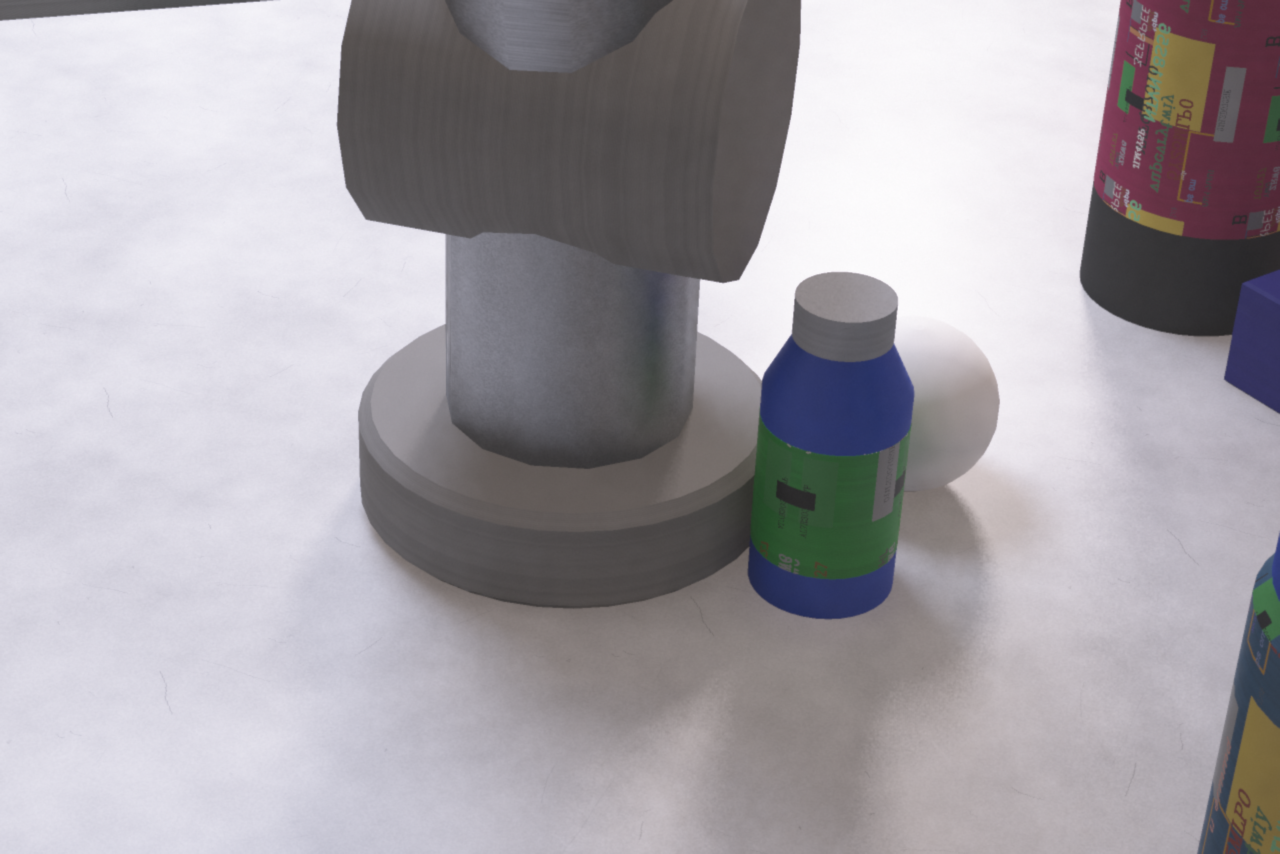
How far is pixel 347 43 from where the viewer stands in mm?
687

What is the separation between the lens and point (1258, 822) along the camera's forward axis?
22.09 inches

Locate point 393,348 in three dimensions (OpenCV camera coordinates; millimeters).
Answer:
(-87, -28, 874)

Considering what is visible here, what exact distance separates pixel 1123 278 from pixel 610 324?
0.258 meters

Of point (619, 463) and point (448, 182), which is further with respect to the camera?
point (619, 463)

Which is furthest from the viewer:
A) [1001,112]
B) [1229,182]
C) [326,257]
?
[1001,112]

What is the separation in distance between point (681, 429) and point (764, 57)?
12.6cm

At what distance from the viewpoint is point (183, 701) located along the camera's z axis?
705mm

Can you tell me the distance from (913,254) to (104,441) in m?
0.318

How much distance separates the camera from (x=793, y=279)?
92.8 centimetres

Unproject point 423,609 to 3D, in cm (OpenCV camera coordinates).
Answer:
(-6.5, 5.5, 74.6)

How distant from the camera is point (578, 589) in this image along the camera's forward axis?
740 mm

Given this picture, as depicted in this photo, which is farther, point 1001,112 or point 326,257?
point 1001,112

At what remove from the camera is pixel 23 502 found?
78.5 centimetres

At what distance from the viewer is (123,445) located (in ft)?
2.675

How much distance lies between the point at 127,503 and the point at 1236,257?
398 millimetres

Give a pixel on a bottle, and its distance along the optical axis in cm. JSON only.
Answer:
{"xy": [832, 452], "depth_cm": 71.7}

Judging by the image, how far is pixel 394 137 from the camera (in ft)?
2.270
